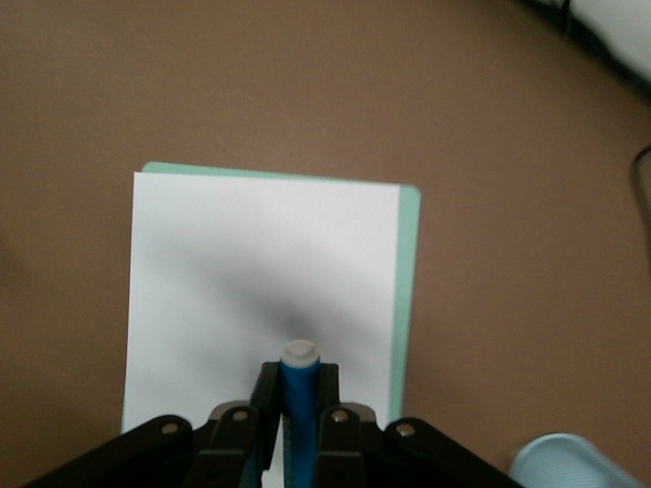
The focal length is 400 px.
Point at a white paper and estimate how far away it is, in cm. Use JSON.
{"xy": [249, 264], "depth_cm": 31.3}
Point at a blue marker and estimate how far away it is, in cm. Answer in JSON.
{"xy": [299, 358], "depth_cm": 15.3}
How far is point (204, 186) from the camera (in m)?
0.31
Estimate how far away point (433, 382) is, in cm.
32.4
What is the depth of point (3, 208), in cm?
30.4
